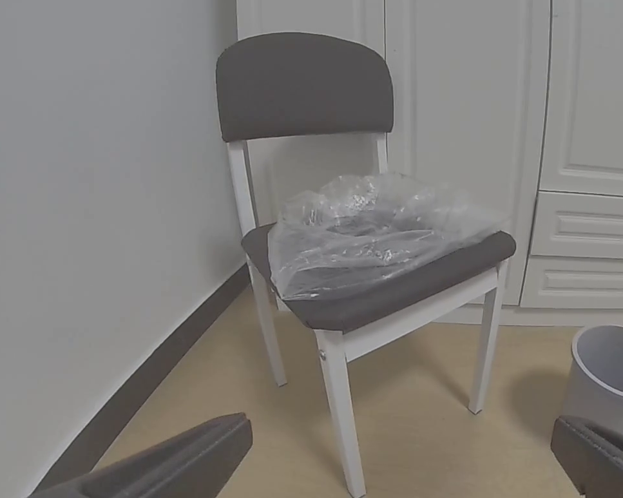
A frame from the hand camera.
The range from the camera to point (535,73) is 61.4 centimeters.
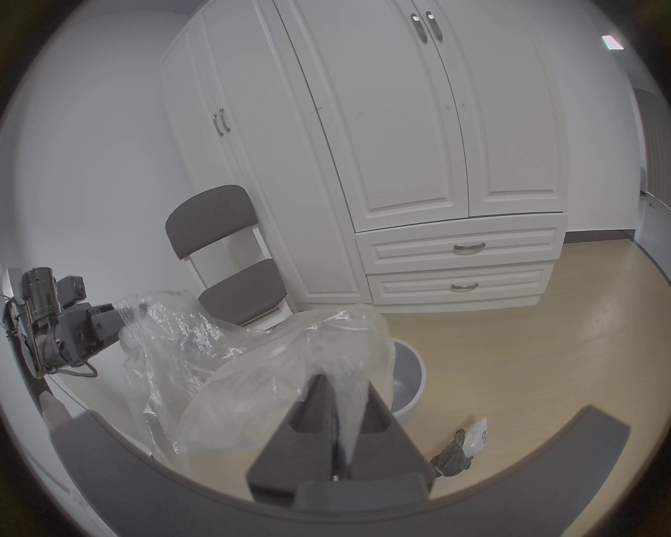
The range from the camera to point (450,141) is 39.4 centimeters.
